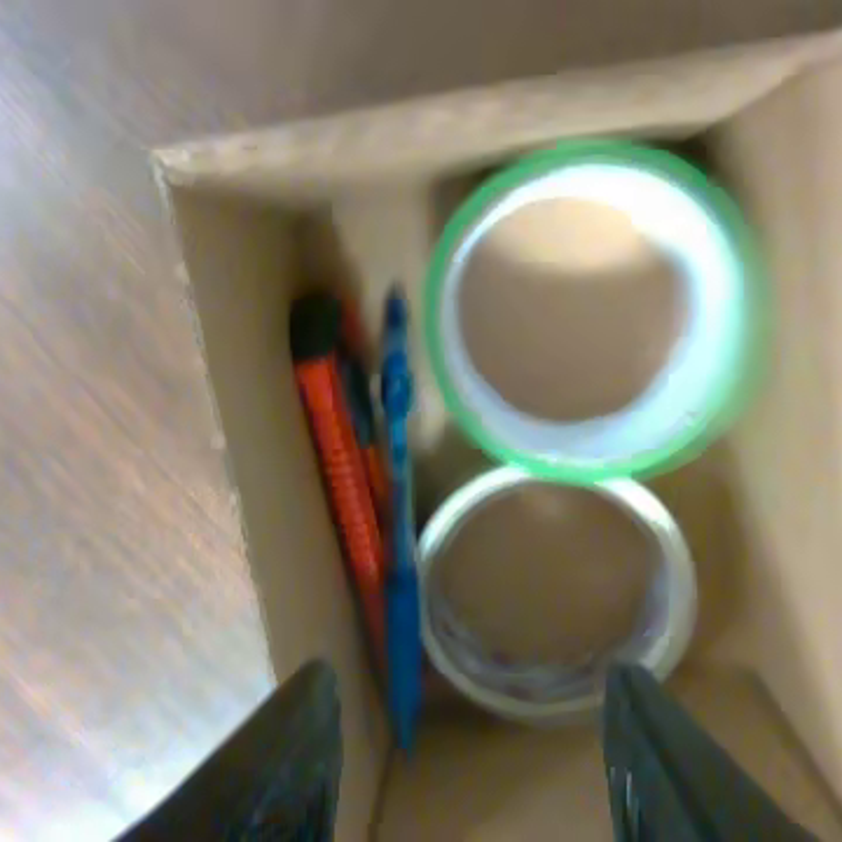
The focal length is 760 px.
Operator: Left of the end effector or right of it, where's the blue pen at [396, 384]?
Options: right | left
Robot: left
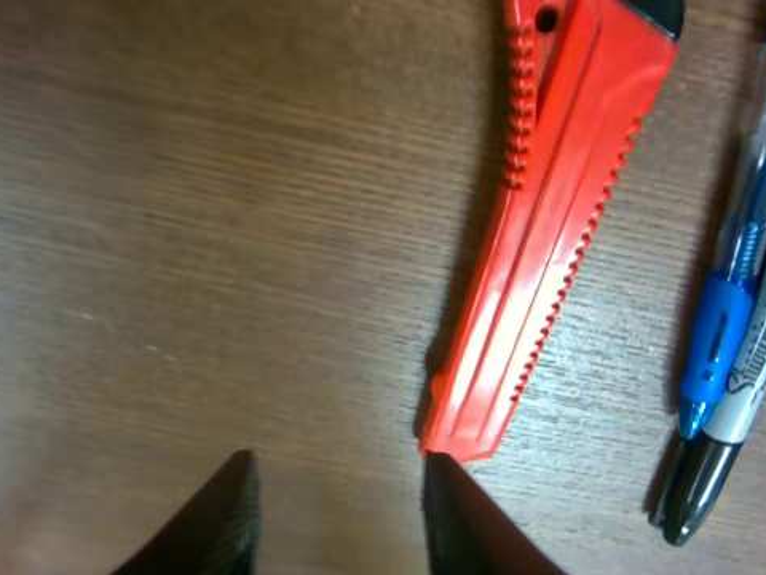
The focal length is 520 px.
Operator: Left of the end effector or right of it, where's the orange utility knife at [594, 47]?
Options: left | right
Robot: right
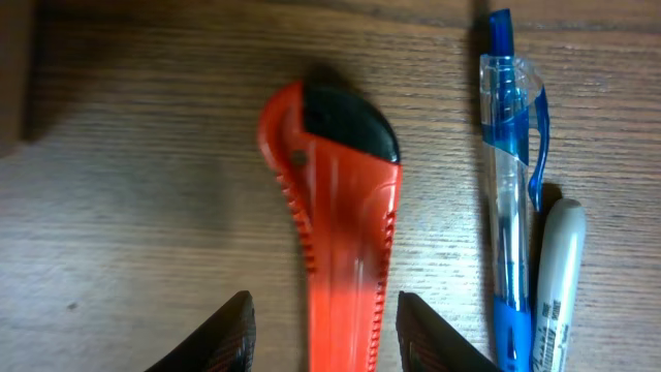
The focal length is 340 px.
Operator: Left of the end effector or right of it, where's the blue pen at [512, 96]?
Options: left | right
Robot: right
